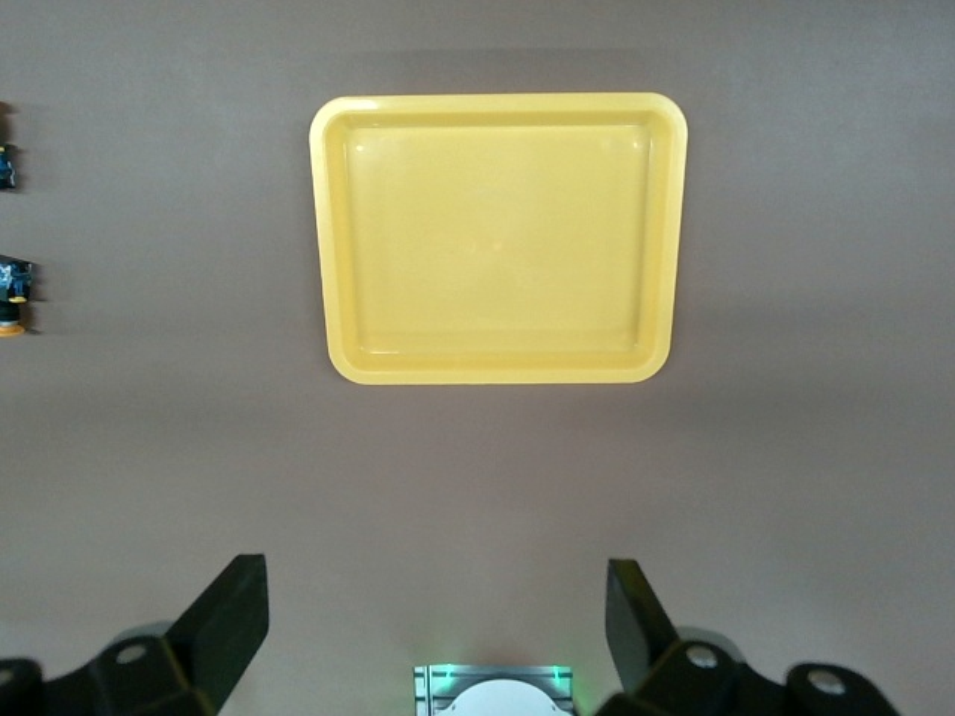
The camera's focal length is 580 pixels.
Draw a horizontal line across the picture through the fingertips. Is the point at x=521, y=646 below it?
yes
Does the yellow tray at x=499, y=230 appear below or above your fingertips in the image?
above
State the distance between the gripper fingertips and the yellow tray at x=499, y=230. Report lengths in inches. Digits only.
17.1
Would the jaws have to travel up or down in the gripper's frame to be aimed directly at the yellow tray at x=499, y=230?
up
